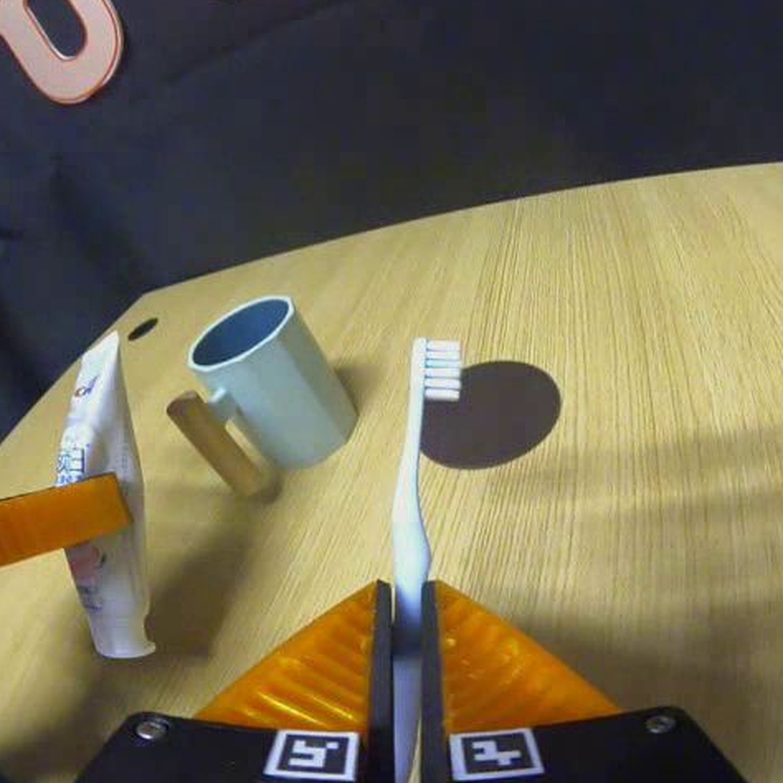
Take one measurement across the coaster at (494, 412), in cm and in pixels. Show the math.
Physical size ≈ 7.7 cm
Opposite edges: (425, 415), (559, 415)
Size in pixels = 559 − 425 = 134 px
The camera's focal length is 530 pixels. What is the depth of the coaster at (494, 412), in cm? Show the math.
Depth = focal length × physical size ÷ size in pixels = 530 × 7.7 ÷ 134 = 30.5 cm
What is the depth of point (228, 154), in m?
0.556
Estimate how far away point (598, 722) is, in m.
0.064
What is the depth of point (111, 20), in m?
0.421
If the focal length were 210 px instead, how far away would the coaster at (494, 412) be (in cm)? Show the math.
Depth = focal length × physical size ÷ size in pixels = 210 × 7.7 ÷ 134 = 12.1 cm
